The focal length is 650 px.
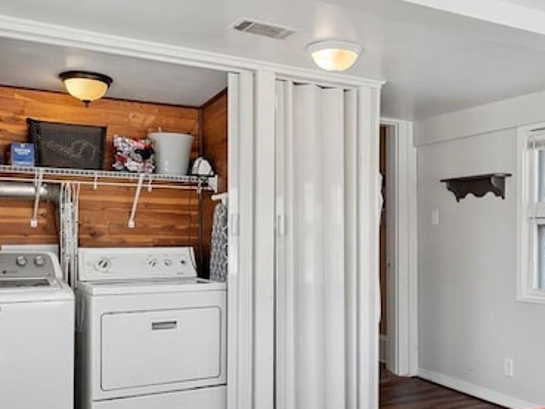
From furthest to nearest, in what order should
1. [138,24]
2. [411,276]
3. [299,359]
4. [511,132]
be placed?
[411,276] → [511,132] → [299,359] → [138,24]

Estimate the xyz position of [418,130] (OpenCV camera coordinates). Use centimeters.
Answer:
(120, -61, 527)

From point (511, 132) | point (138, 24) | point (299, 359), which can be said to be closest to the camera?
point (138, 24)

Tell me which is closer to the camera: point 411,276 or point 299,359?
point 299,359

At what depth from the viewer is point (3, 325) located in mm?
3113

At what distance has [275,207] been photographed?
3.63 meters

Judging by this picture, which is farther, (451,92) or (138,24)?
(451,92)

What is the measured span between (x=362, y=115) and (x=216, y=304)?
1386mm

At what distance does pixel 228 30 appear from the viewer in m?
3.11

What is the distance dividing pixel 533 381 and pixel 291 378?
173 centimetres

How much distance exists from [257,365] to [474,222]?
6.88ft

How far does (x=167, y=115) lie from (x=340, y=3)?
2366mm

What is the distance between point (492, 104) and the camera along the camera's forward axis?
14.8 ft

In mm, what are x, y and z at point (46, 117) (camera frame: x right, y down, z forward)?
(-1391, -534, 4274)

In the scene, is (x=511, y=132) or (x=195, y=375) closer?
(x=195, y=375)

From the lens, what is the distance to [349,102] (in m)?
3.87

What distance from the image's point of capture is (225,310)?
3.63 metres

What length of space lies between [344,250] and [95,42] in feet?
5.65

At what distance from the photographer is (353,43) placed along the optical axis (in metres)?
3.20

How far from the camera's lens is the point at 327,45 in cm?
317

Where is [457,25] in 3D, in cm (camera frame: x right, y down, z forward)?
(74, -72, 258)

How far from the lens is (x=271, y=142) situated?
358 centimetres

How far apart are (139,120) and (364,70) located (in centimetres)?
162
